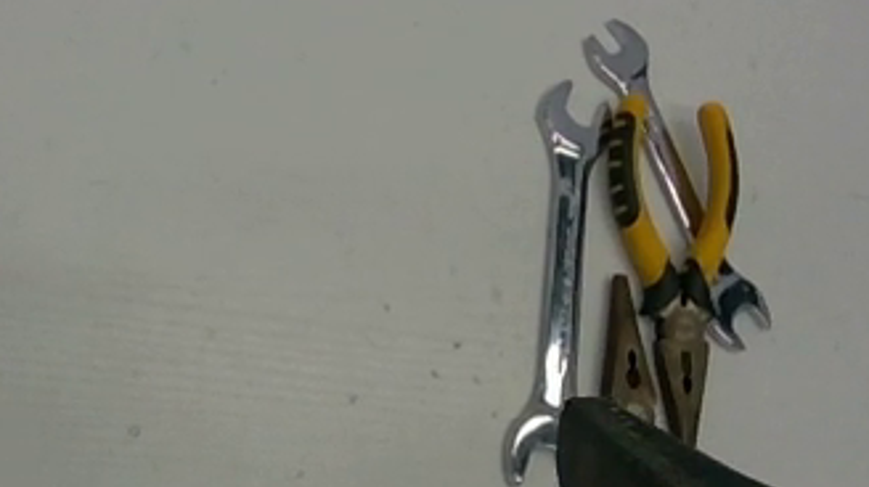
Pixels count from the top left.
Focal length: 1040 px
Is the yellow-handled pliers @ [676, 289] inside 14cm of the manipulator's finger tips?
nope
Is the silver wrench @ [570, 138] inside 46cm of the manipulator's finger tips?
yep
